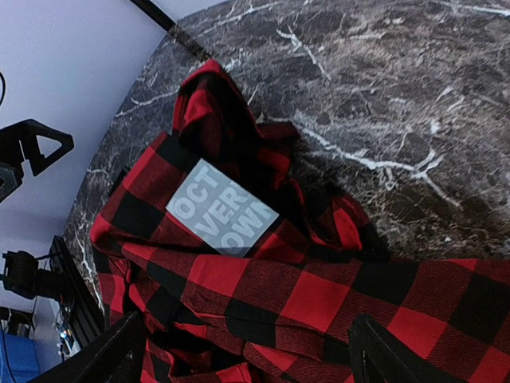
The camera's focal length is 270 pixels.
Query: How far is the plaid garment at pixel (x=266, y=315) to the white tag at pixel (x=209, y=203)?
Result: Around 9.0 centimeters.
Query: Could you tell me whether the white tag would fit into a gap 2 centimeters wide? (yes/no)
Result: No.
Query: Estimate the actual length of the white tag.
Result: Around 6.9 centimeters.
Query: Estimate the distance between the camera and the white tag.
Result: Around 19.7 centimeters.
